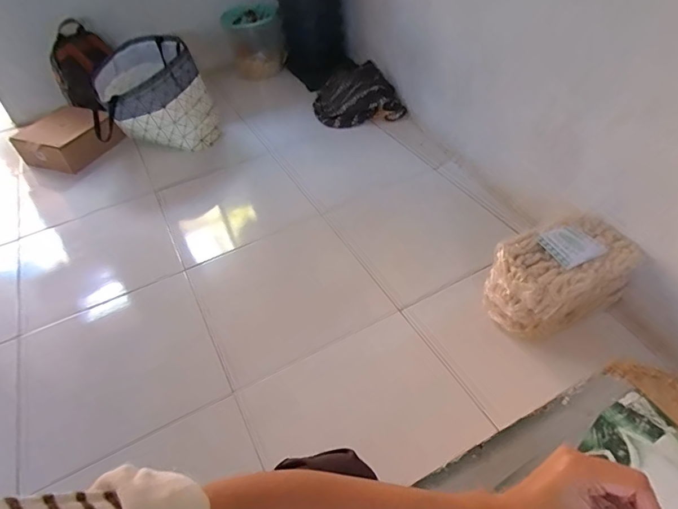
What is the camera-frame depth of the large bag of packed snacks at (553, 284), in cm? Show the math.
Opposite edges: (488, 314), (634, 241)
Real size across the line of sight ~ 33.3 cm
Apparent size = sqrt((634 - 488)**2 + (314 - 241)**2) = 163 px
Focal length ~ 440 px
Distance = focal length * real size / apparent size = 440 * 33.3 / 163 = 89.9 cm
